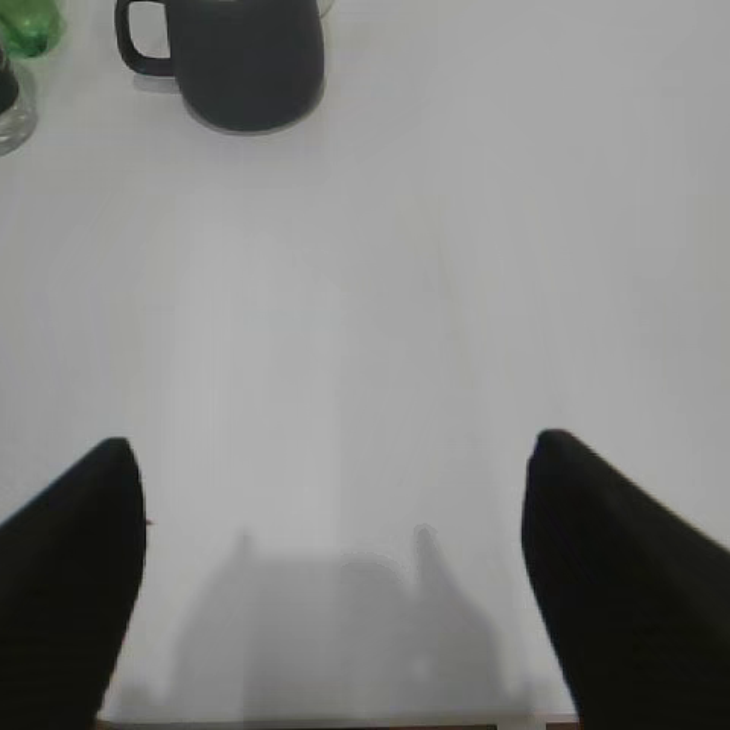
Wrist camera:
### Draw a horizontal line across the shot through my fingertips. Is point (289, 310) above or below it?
Point (289, 310) appears above the fingertips in the shot.

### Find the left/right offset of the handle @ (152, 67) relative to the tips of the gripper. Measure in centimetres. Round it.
Approximately 10 centimetres left.

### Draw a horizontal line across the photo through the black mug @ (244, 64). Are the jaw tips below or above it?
The jaw tips appear below the black mug @ (244, 64) in the photo.

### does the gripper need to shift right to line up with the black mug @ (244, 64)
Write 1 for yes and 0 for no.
0

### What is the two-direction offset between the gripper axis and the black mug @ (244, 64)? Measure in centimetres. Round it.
Move the gripper 4 centimetres left and 4 centimetres up.

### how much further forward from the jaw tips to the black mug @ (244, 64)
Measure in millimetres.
It's 327 millimetres.

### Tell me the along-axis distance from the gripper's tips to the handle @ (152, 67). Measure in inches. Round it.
Around 14 inches forward.

